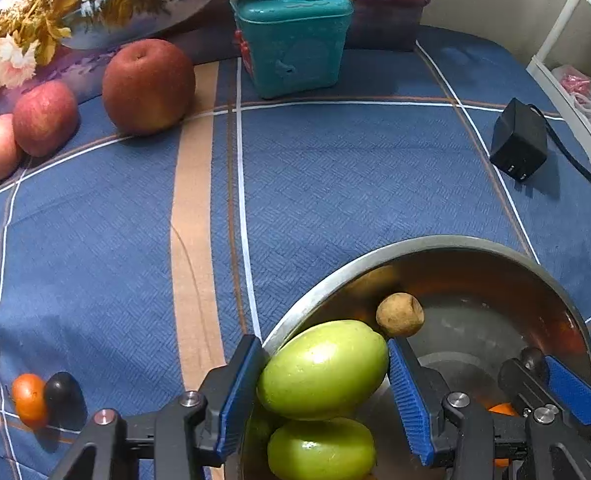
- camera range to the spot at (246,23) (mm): 169
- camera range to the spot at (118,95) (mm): 176
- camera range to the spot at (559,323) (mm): 136
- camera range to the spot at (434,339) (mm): 158
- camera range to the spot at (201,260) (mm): 173
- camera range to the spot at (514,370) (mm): 112
